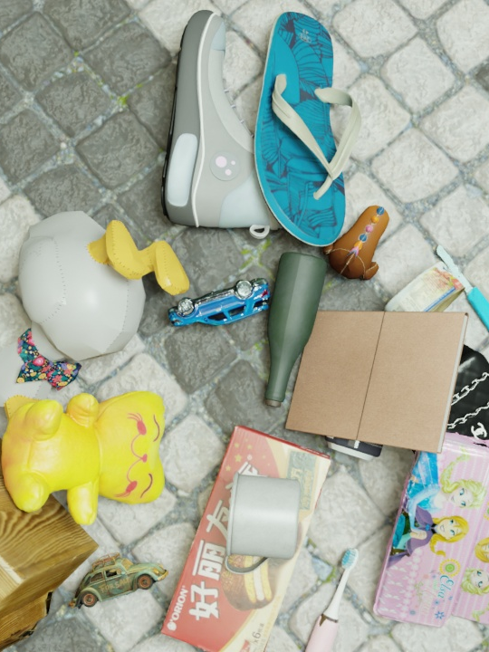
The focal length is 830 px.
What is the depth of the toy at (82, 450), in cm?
88.1
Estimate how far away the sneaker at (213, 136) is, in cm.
96.3
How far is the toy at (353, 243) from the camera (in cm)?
92.8
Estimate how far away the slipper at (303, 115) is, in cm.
93.4
